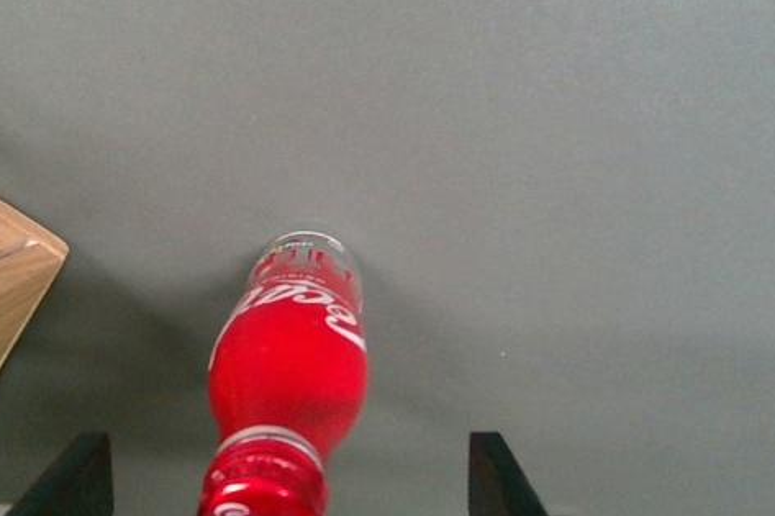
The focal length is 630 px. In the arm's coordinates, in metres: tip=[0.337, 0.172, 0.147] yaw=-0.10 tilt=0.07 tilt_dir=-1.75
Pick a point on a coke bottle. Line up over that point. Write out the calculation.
Coke bottle: pixel (284, 377)
Going straight down, the gripper lands at: (282, 446)
Error right in the picture ≈ -0.002 m
Error up in the picture ≈ 0.004 m
Picture right, in the arm's axes = (cos(yaw), sin(yaw)) = (cos(-0.10), sin(-0.10)) = (0.995, -0.100)
Picture up, in the arm's axes = (-sin(yaw), cos(yaw)) = (0.100, 0.995)
Move = error right * picture right + error up * picture up = -0.002 * (0.995, -0.100) + 0.004 * (0.100, 0.995) = (-0.002, 0.004) m
Goal = tip + move = (0.337, 0.172) + (-0.002, 0.004) = (0.335, 0.176) m
Length of the move = sqrt((-0.002)^2 + 0.004^2) = 0.004 m
Already lined up (within 0.02 m)? 0.004 < 0.02, so yes
